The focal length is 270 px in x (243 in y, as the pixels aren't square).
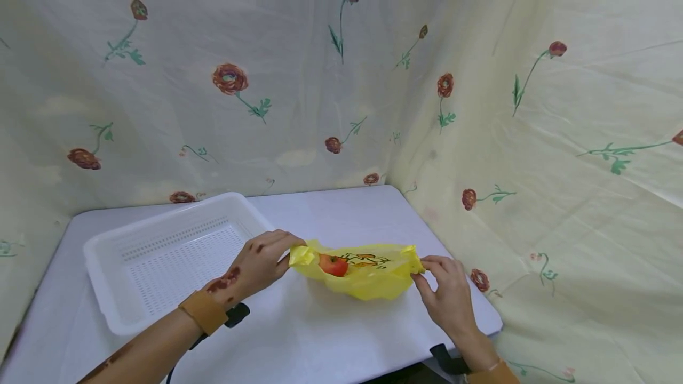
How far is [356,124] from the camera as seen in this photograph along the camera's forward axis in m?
0.787

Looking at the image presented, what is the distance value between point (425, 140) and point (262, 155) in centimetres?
50.8

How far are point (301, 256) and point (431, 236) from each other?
610 mm

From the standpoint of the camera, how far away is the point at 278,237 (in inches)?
15.98

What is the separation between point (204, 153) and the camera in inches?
28.08

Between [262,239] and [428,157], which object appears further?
[428,157]

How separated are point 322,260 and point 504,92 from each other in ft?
1.896

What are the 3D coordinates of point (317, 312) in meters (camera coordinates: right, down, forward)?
(-0.024, 0.296, 0.613)

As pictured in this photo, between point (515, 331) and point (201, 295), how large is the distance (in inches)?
28.50

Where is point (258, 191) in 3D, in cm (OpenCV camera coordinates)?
(-22.2, -0.7, 87.5)

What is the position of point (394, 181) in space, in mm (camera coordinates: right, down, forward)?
(254, -49, 1040)

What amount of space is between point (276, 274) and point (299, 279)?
282mm

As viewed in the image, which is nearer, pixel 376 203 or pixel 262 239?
pixel 262 239

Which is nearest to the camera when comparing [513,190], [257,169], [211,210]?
[513,190]

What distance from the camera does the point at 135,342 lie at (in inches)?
12.04

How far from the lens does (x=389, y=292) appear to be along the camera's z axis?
0.543 meters

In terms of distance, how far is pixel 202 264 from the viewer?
2.216 ft

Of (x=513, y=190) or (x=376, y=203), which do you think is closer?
(x=513, y=190)

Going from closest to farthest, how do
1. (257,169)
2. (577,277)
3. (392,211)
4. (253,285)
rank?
(253,285)
(577,277)
(257,169)
(392,211)

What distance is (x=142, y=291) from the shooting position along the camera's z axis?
0.588 m

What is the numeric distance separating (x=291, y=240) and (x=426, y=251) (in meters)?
0.561

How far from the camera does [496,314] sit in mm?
675

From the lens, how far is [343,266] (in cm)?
66.2
